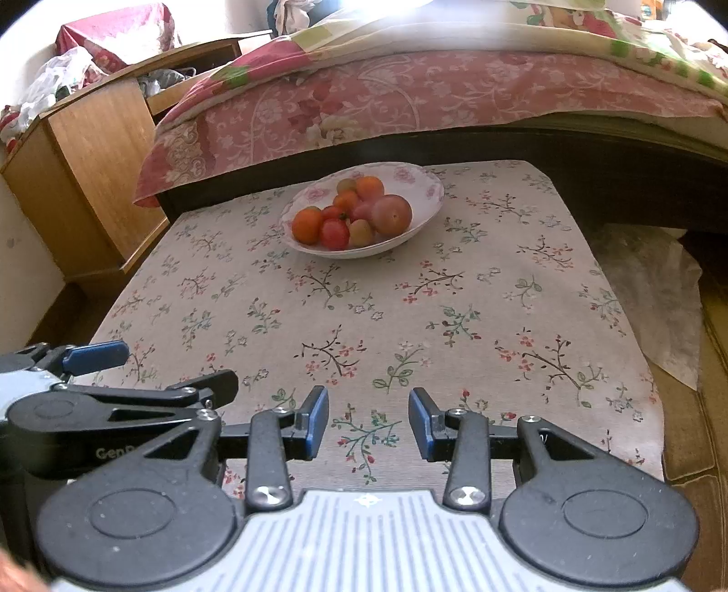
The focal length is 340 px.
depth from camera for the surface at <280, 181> 48.0 centimetres.
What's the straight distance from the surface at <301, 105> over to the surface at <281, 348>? 34.3 centimetres.
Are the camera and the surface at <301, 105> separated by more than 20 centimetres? Yes.
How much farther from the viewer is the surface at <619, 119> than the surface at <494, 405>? 11.2 centimetres.
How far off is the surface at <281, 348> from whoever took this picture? 28.2 centimetres.
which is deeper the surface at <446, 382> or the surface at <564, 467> The surface at <446, 382>.
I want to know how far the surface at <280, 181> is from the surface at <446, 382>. 40.3 centimetres.
